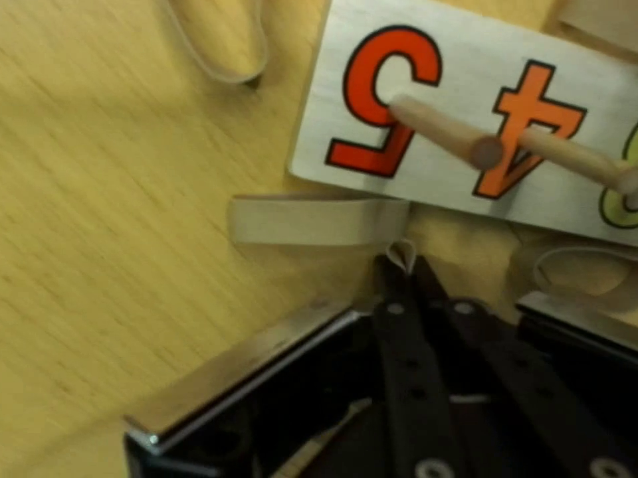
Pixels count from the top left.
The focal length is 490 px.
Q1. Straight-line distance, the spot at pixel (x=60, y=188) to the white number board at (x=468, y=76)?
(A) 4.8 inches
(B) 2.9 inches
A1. A

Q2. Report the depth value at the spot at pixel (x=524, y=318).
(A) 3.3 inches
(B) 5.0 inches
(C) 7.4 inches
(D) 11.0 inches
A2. B

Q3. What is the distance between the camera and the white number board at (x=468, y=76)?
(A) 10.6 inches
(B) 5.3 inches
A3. B

